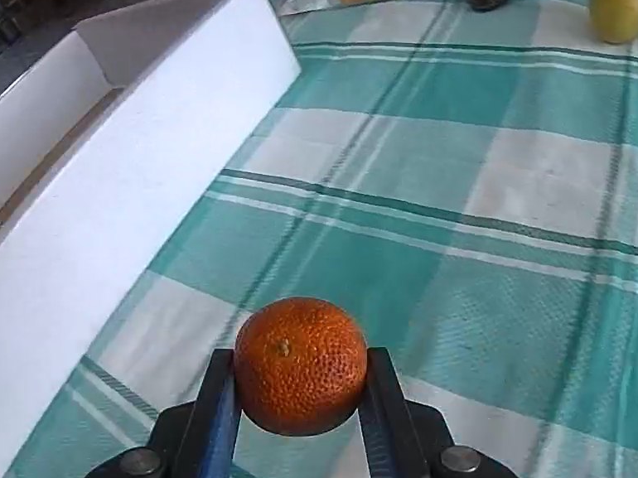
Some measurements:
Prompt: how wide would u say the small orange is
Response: 29 millimeters

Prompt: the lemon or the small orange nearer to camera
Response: the small orange

